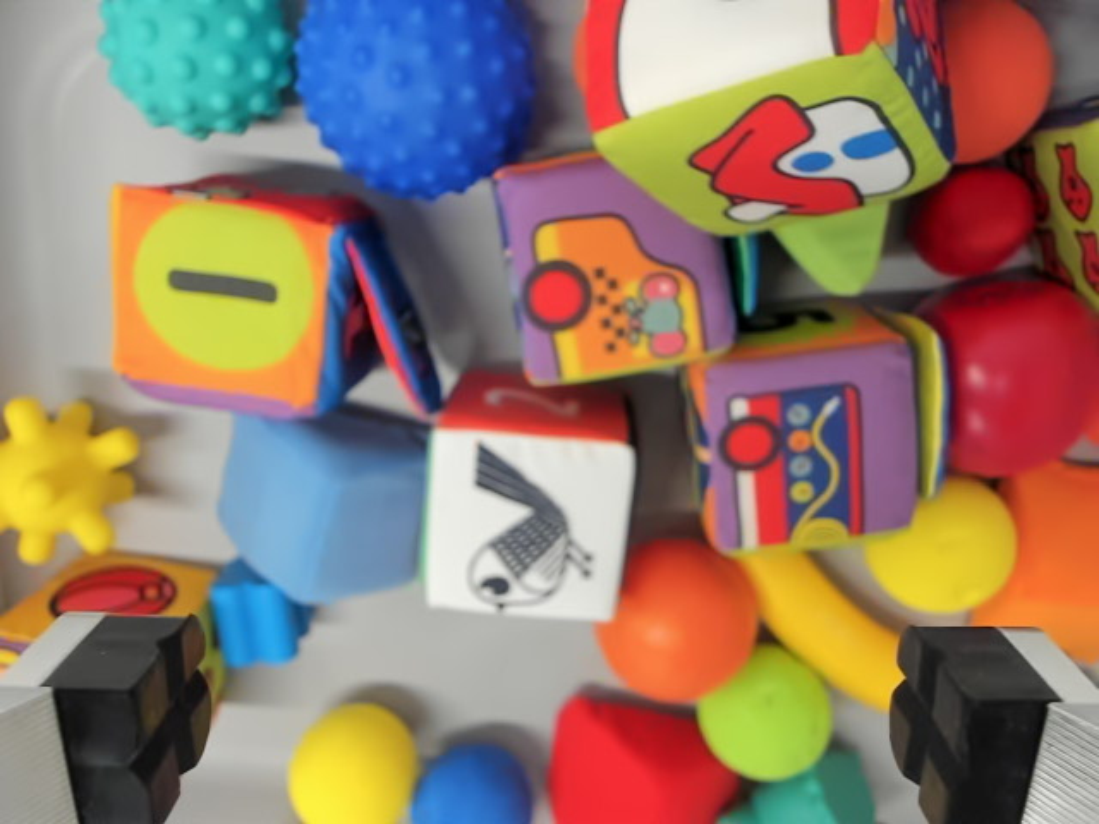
[request] If you measured straight from the orange ball located at [682, 618] to the lime-green circle located at [232, 292] with a ruler, what would you get?
A: 223 mm
B: 156 mm
[reply] A
[request] will need to grip the lime-green circle located at [232, 292], how wide is it
A: 246 mm
B: 64 mm
C: 126 mm
[reply] B
[request] Which is further into the scene, the blue bumpy ball located at [418, 86] or the plain blue soft block located at [327, 503]?
A: the plain blue soft block
B: the blue bumpy ball
[reply] A
